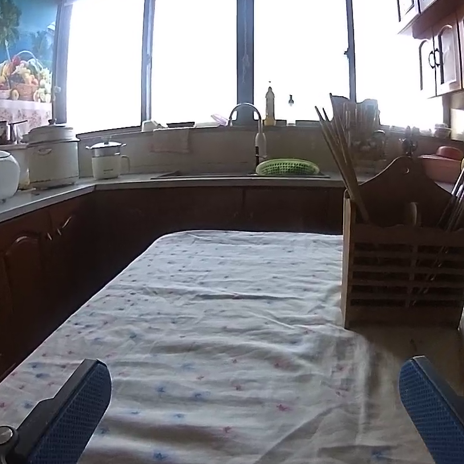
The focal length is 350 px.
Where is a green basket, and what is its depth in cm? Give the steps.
Position in the image: (286, 166)
Opposite edges: (256, 167), (318, 167)
Size in the image = 318 − 256 = 62 px
Real size ≈ 28.5 cm
Depth = focal length × real size ÷ size in the image = 350 × 28.5 ÷ 62 = 160.9 cm
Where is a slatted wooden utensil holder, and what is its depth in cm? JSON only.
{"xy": [406, 271], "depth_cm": 34.6}
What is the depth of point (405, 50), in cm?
180.9
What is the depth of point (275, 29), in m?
1.872
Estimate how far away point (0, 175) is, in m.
1.028
